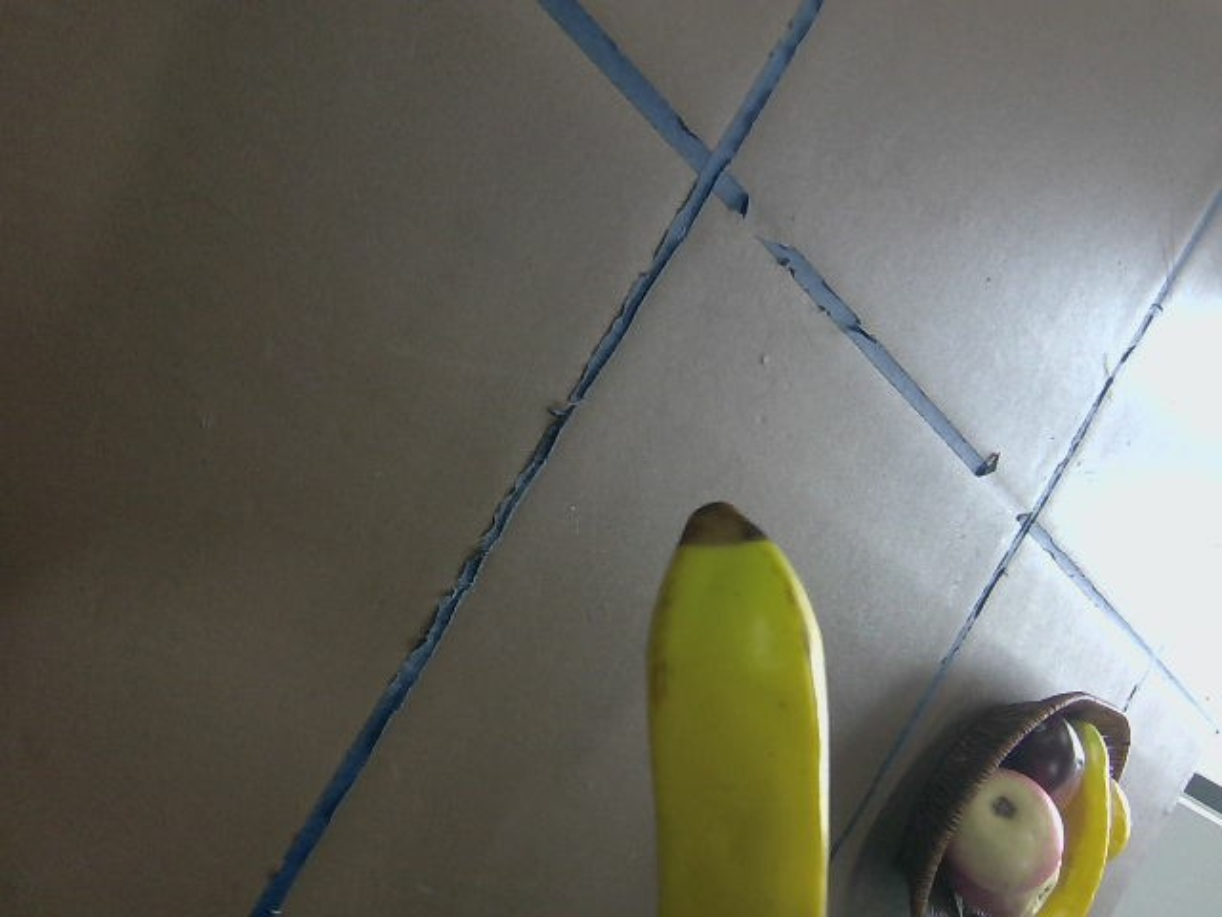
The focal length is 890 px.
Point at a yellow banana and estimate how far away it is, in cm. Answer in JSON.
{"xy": [736, 644], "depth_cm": 21.7}
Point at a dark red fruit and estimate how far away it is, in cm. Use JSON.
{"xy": [1051, 755], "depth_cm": 63.6}
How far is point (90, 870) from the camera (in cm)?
28.7
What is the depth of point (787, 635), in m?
0.22
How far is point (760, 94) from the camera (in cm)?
34.4
